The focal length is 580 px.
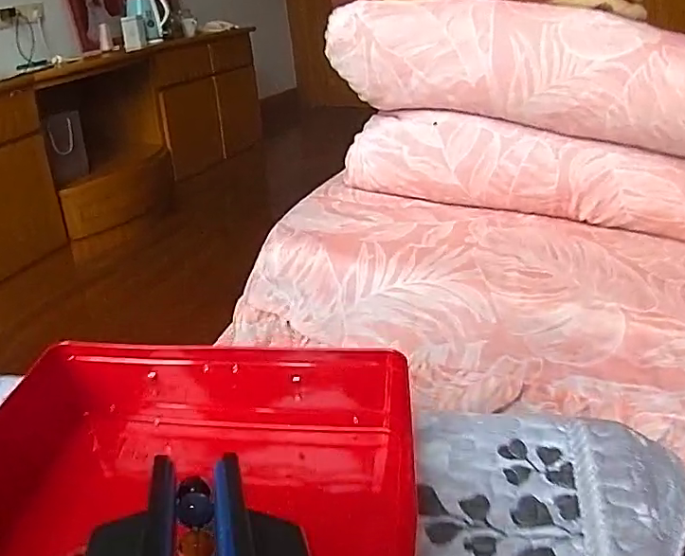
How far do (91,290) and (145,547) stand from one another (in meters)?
1.698

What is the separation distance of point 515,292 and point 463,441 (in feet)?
1.176

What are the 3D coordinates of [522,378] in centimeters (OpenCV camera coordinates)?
(22.5, 11.6, 68.5)

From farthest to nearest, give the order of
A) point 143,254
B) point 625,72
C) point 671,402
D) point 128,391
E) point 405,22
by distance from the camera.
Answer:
point 143,254 > point 405,22 > point 625,72 > point 671,402 > point 128,391

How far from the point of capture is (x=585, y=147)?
0.790 meters

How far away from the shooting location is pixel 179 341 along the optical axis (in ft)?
4.552

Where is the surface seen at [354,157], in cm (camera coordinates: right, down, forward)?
(2.5, -19.7, 94.9)

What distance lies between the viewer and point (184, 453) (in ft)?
1.206

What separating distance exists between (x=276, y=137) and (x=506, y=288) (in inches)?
103.89

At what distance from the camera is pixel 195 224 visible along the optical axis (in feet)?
6.779

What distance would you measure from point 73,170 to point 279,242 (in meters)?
1.358

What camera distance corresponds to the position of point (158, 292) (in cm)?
160.9

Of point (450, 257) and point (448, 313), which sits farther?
point (450, 257)

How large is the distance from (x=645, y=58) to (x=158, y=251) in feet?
5.138

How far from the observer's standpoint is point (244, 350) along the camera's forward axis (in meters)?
0.369

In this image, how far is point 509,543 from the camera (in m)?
0.301

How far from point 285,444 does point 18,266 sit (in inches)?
62.81

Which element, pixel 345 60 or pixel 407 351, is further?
pixel 345 60

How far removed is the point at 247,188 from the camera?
7.885ft

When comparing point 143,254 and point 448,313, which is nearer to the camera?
point 448,313

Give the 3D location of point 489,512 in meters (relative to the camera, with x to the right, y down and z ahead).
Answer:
(0.094, 0.136, 0.323)

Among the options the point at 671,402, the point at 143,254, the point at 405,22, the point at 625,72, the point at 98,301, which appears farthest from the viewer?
the point at 143,254

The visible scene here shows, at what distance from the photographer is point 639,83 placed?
2.297 ft
